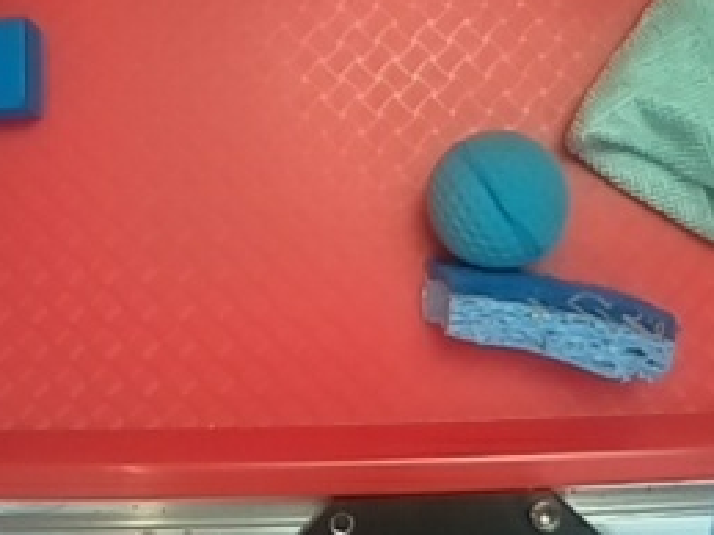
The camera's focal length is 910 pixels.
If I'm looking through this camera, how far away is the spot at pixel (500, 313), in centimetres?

~25.6 centimetres.

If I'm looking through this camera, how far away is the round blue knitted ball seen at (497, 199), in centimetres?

~24.9 centimetres.

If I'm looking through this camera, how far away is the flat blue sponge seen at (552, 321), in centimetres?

~25.4 centimetres.

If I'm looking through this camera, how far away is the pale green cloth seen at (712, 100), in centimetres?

~26.4 centimetres.

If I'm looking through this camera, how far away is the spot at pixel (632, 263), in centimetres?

~28.0 centimetres.

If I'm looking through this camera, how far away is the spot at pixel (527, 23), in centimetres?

~28.2 centimetres.

